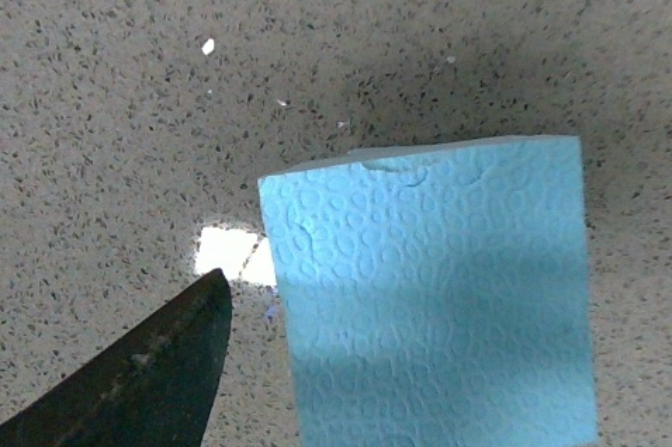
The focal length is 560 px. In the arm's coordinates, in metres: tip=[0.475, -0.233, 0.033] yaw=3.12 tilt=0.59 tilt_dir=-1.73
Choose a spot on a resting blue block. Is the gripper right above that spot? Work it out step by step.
Resting blue block: at (432, 263)
Where the gripper would land: (465, 292)
Offset right in the image: about -0.006 m
Offset up in the image: about 0.006 m
Image right, in the arm's axes = (cos(yaw), sin(yaw)) = (cos(3.12), sin(3.12)) = (-1.000, 0.022)
Image up, in the arm's axes = (-sin(yaw), cos(yaw)) = (-0.022, -1.000)
Move = offset right * image right + offset up * image up = -0.006 * (-1.000, 0.022) + 0.006 * (-0.022, -1.000) = (0.006, -0.006) m
New position = tip + move = (0.475, -0.233) + (0.006, -0.006) = (0.481, -0.239) m
Length of the move = sqrt(0.006^2 + (-0.006)^2) = 0.008 m
Lined up (within 0.02 m)? 0.008 < 0.02, so yes
